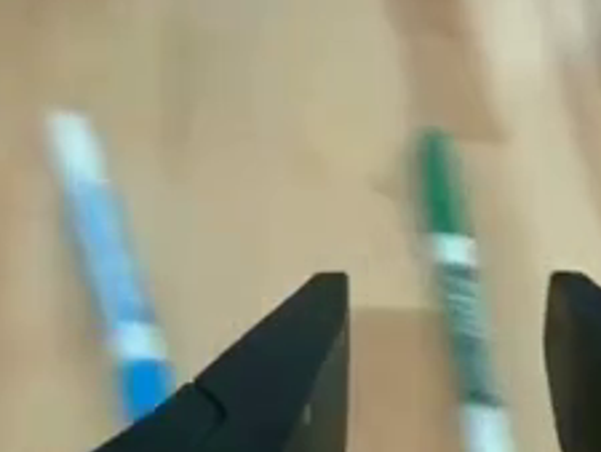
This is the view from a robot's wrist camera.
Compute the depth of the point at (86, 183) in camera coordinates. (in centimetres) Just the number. 28
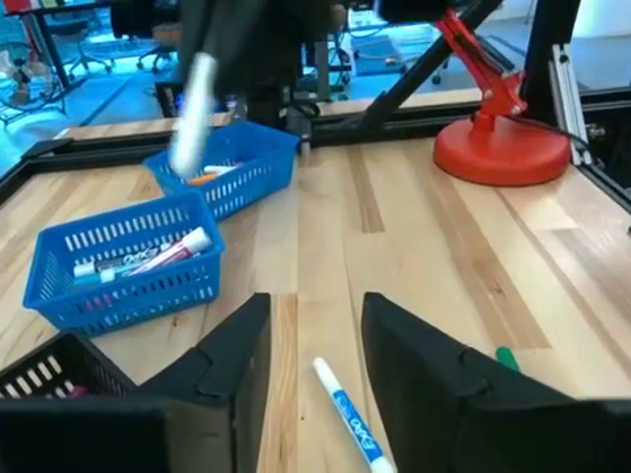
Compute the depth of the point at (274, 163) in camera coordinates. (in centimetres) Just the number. 48
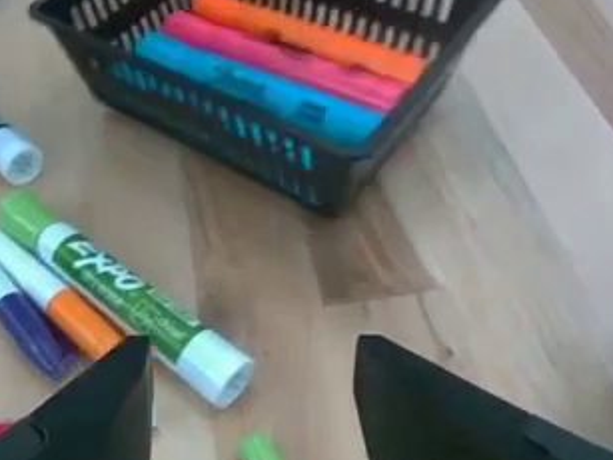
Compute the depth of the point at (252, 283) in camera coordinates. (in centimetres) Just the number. 23
